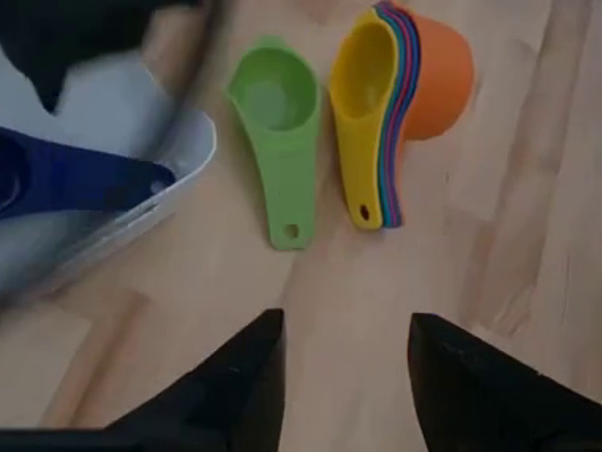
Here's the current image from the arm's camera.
I want to know how far the dark blue cup @ (7, 173) is from the camera. Report lengths in centimeters.
=> 26.8 centimetres.
Which of these is closer to the viewer: the green cup @ (272, 109) or the spot at pixel (67, 0)?
=> The spot at pixel (67, 0).
Using depth, how far is the dark blue cup @ (7, 173) from the spot at pixel (413, 57), in centimeters?
=> 23.6 centimetres.
Does the gap between the lens and the spot at pixel (138, 399) exceed 10 centimetres?
=> Yep.
